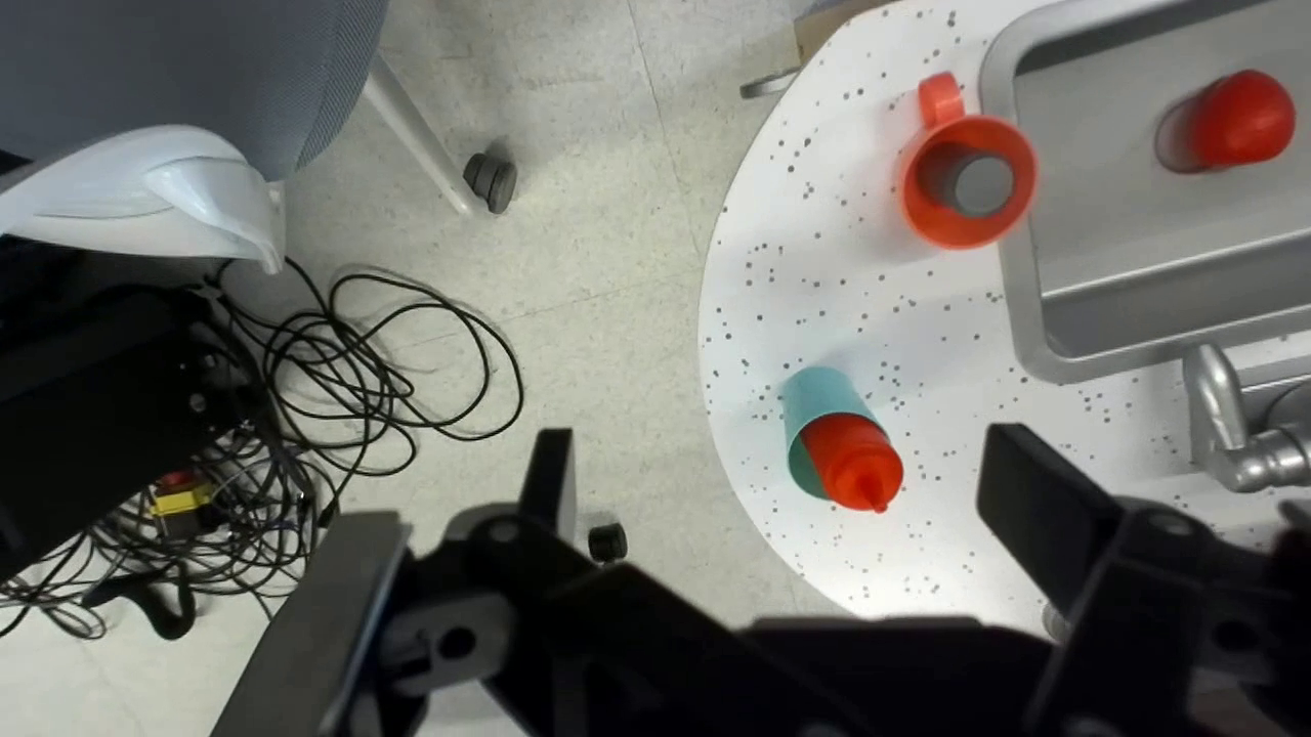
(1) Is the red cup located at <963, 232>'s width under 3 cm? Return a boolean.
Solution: False
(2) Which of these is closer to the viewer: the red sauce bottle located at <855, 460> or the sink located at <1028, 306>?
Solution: The red sauce bottle.
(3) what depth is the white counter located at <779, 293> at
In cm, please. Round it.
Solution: 39 cm.
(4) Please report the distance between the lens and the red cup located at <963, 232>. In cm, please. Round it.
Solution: 33 cm.
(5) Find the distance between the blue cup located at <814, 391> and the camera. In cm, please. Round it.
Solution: 37 cm.
